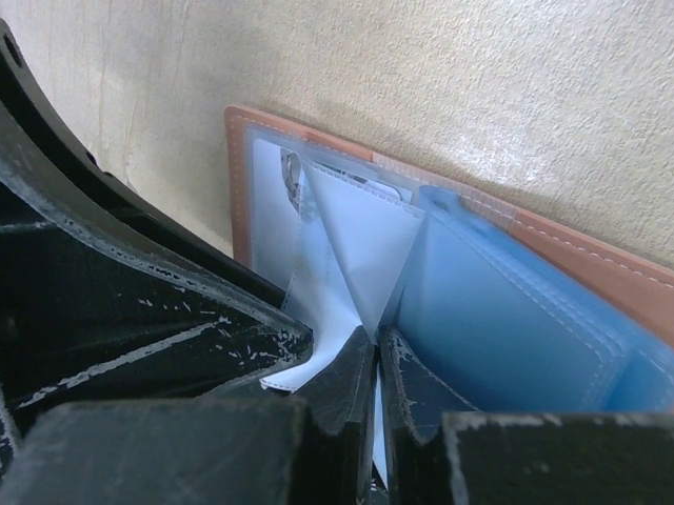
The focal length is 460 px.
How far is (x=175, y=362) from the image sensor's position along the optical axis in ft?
0.422

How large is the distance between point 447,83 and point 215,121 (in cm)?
9.6

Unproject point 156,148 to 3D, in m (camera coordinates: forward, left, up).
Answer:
(0.208, 0.078, 0.045)

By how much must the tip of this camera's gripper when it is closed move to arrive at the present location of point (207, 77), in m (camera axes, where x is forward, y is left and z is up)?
(0.020, 0.059, 0.090)

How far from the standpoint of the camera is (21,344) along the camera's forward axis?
110 millimetres

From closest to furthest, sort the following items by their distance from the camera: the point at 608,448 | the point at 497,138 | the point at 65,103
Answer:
the point at 608,448 → the point at 497,138 → the point at 65,103

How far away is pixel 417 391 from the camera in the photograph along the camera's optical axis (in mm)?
86

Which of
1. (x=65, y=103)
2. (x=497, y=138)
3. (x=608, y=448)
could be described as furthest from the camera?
(x=65, y=103)

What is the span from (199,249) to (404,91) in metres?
0.074

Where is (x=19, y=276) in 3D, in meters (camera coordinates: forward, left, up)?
(0.104, 0.067, -0.005)

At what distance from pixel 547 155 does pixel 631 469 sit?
0.084 meters

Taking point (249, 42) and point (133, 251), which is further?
point (249, 42)

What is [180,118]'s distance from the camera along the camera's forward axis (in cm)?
18.7

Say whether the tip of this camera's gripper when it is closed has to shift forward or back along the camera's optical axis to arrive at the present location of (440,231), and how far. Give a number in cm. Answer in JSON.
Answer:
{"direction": "back", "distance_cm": 2.7}

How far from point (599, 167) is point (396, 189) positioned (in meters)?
0.053

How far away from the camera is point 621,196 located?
0.297ft

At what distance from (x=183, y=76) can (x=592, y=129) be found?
0.145 metres

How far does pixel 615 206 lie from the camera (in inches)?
3.62

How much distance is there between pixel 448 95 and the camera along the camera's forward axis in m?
0.109

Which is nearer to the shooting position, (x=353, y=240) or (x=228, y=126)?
(x=353, y=240)

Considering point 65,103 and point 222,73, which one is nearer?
point 222,73

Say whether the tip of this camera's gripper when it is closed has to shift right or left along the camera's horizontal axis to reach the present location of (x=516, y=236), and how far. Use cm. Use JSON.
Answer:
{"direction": "right", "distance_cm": 3.0}

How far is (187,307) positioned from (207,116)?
0.083m

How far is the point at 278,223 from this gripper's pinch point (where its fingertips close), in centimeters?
5.2

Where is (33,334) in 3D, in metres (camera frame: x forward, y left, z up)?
(0.111, 0.069, -0.019)

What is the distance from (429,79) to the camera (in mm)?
111

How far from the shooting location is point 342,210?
0.451ft
